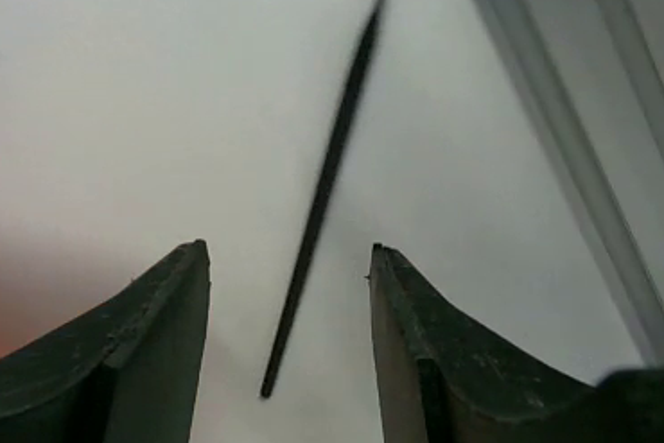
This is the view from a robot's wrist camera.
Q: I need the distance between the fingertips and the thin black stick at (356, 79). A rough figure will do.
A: roughly 0.09 m
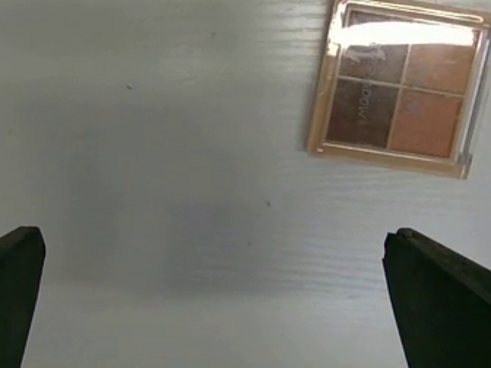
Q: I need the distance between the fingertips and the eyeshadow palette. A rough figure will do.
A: roughly 0.13 m
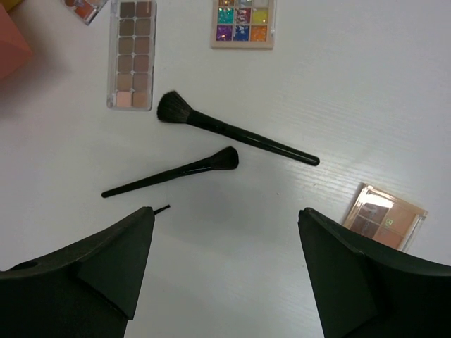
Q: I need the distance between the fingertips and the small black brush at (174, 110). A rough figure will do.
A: roughly 0.20 m
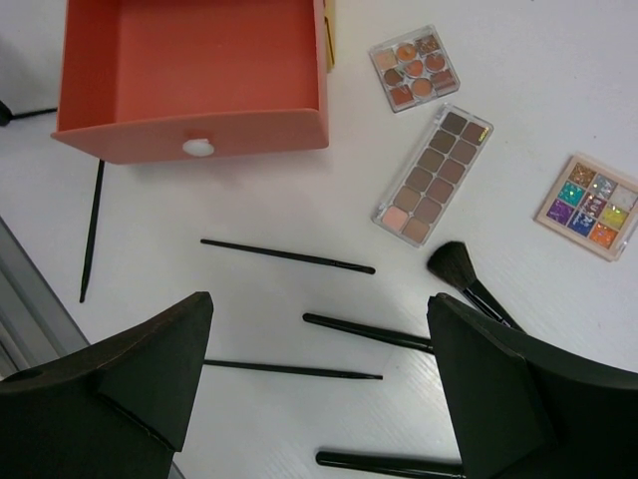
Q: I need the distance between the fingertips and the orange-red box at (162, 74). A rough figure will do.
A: roughly 0.30 m
